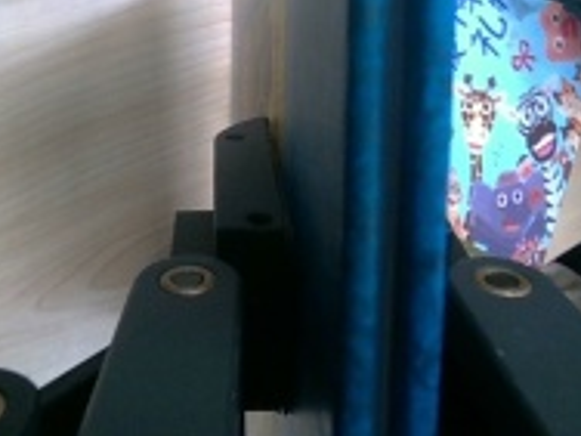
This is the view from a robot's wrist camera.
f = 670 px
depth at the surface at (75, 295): 33.4 centimeters
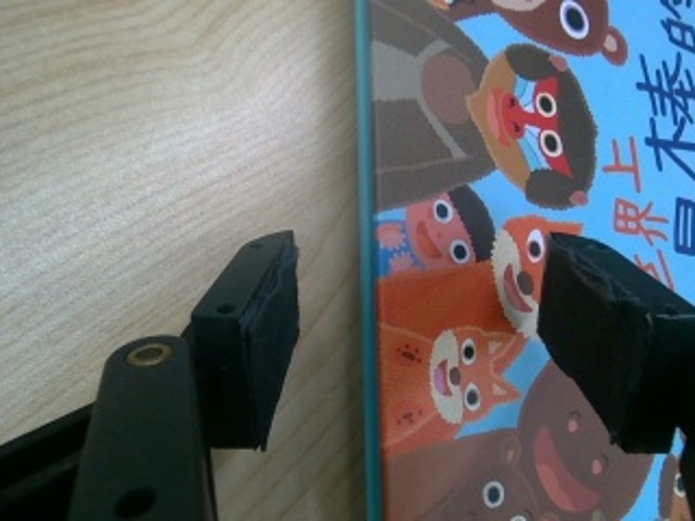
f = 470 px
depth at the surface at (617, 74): 14.9 centimeters
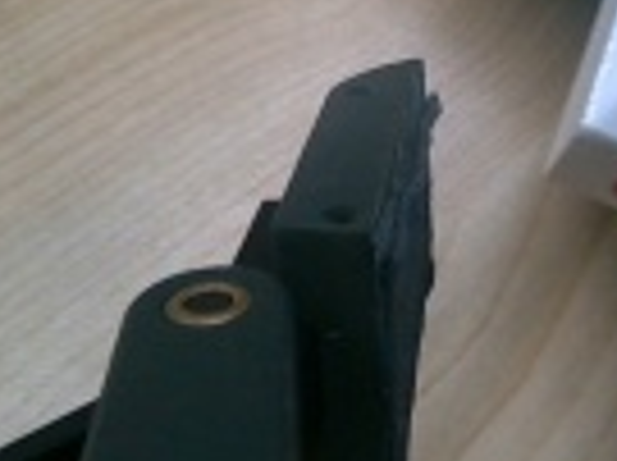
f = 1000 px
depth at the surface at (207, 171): 14.7 centimeters
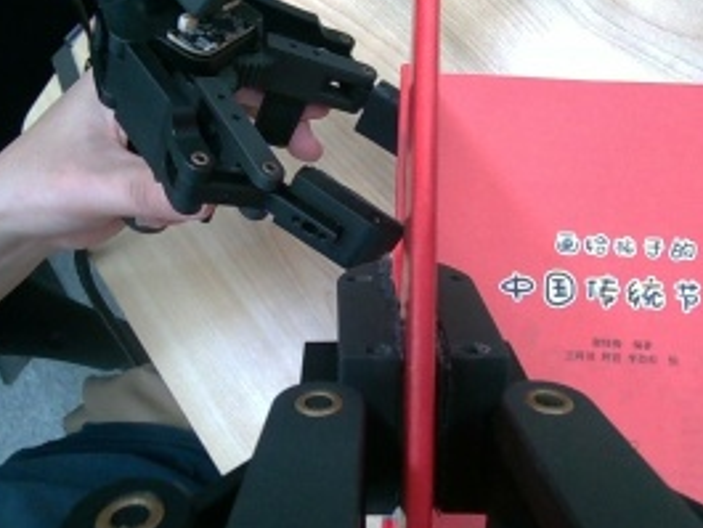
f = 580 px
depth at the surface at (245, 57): 21.6 centimeters
